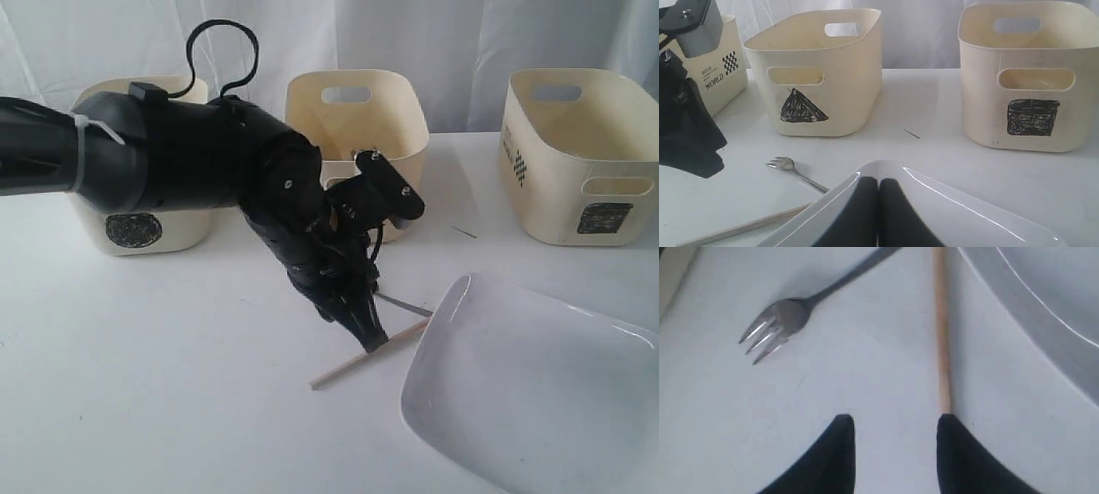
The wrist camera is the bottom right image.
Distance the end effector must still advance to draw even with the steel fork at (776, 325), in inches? 4.4 in
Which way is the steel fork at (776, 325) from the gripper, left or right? left
